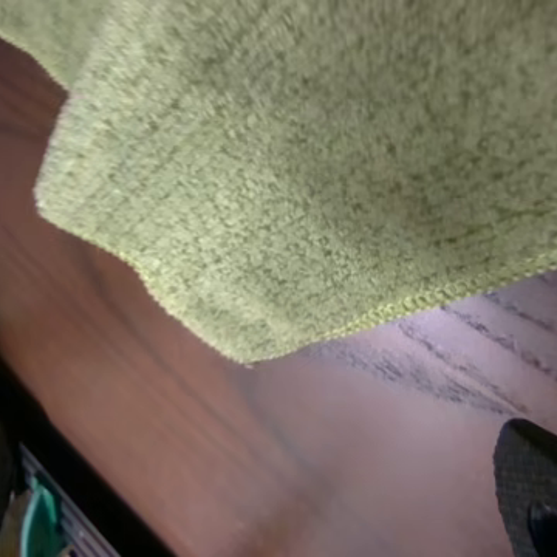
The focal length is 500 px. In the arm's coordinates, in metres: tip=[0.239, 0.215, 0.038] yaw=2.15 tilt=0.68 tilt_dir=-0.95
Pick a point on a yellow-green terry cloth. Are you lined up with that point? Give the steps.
Yellow-green terry cloth: pixel (338, 160)
Spot straight below the gripper: (369, 342)
Offset right in the picture ≈ -0.005 m
Offset up in the picture ≈ 0.051 m
Picture right, in the arm's axes = (cos(yaw), sin(yaw)) = (cos(2.15), sin(2.15)) = (-0.547, 0.837)
Picture up, in the arm's axes = (-sin(yaw), cos(yaw)) = (-0.837, -0.547)
Move = offset right × picture right + offset up × picture up = -0.005 × (-0.547, 0.837) + 0.051 × (-0.837, -0.547) = (-0.040, -0.032) m
New position = tip + move = (0.239, 0.215) + (-0.040, -0.032) = (0.199, 0.183) m
Distance to move = √((-0.040)² + (-0.032)²) = 0.051 m
Lined up (within 0.02 m)? 0.051 ≥ 0.02, so no
